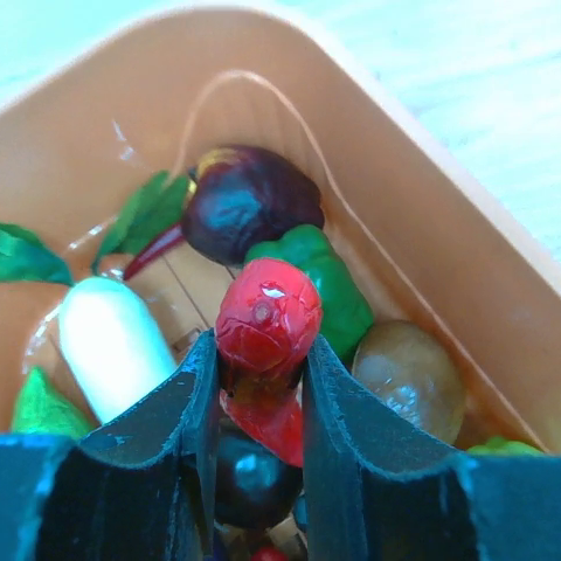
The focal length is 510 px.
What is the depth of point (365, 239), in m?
0.29
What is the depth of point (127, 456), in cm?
6.5
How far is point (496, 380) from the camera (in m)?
0.24
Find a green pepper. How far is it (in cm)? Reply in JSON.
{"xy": [303, 248], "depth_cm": 25.1}
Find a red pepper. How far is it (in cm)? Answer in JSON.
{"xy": [269, 320], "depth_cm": 11.6}
